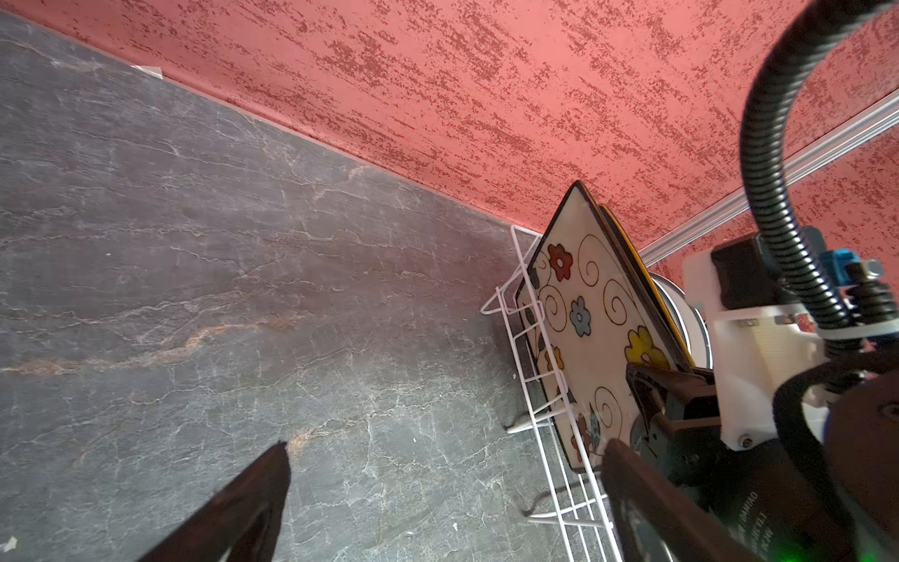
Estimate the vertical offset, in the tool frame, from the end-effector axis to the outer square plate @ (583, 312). down by 75 mm
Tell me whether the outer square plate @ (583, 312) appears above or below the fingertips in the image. above
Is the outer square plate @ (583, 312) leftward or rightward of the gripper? right
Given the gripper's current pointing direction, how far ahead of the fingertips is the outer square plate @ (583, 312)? 196 mm
